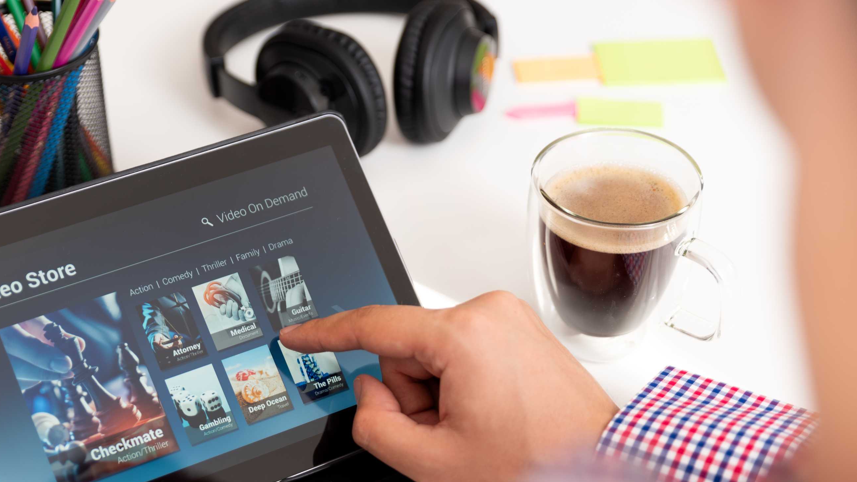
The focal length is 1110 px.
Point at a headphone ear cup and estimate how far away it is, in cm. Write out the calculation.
Position in the image: (328, 76)
Opposite edges: (267, 40), (385, 121)
Size in the image = √((385 − 267)² + (121 − 40)²) = 143 px
Real size ≈ 8.3 cm
Distance = focal length × real size ÷ size in the image = 1110 × 8.3 ÷ 143 = 64.4 cm
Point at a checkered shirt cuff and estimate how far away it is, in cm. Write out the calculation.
Position in the image: (706, 436)
Opposite edges: (605, 430), (804, 440)
Size in the image = √((804 − 605)² + (440 − 430)²) = 199 px
Real size ≈ 8.7 cm
Distance = focal length × real size ÷ size in the image = 1110 × 8.7 ÷ 199 = 48.5 cm
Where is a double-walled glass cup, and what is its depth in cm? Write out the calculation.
Position in the image: (619, 256)
Opposite edges: (596, 130), (636, 346)
Size in the image = √((636 − 596)² + (346 − 130)²) = 220 px
Real size ≈ 11.1 cm
Distance = focal length × real size ÷ size in the image = 1110 × 11.1 ÷ 220 = 56.0 cm
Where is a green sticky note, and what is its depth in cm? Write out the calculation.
Position in the image: (658, 62)
Opposite edges: (598, 60), (719, 63)
Size in the image = √((719 − 598)² + (63 − 60)²) = 121 px
Real size ≈ 8.1 cm
Distance = focal length × real size ÷ size in the image = 1110 × 8.1 ÷ 121 = 74.3 cm
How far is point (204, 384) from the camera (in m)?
0.505
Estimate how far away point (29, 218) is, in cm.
50.3
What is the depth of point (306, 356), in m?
0.521
